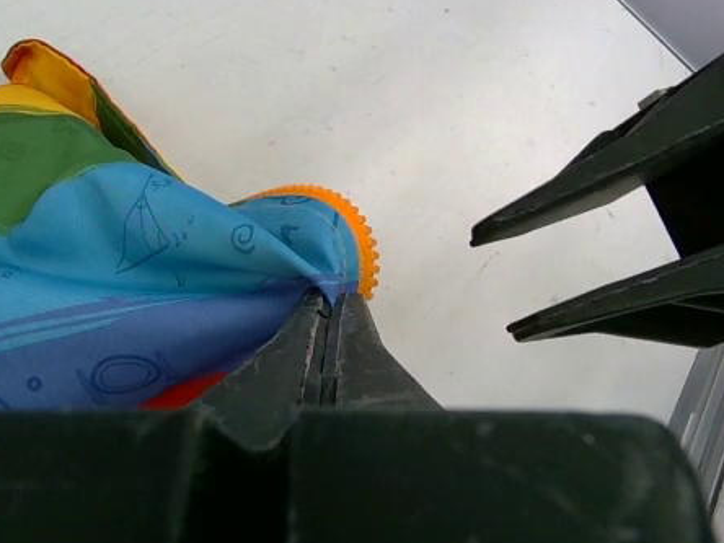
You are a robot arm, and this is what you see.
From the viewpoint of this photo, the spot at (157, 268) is 16.1 centimetres away.
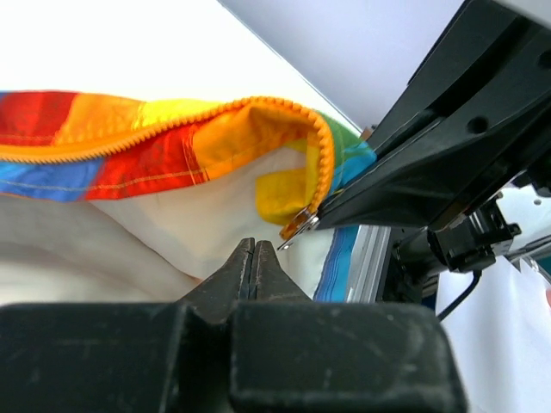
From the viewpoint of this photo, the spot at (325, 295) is 17.3 centimetres away.
